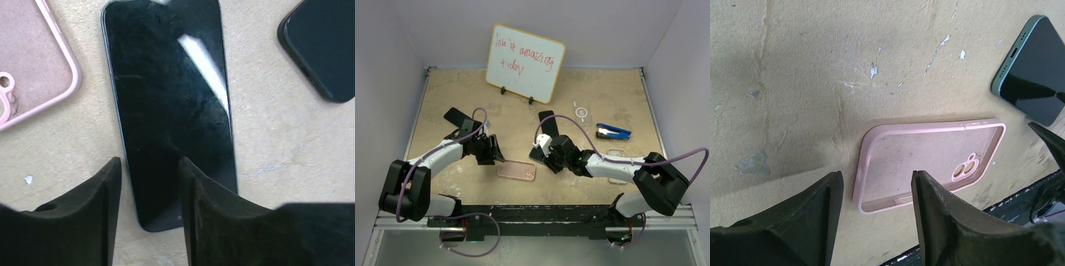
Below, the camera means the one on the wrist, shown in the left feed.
(1) I want to know the distance between the gripper fingertips and the dark phone seen at column 170, row 105. A rough figure will do.
Solution: 4 centimeters
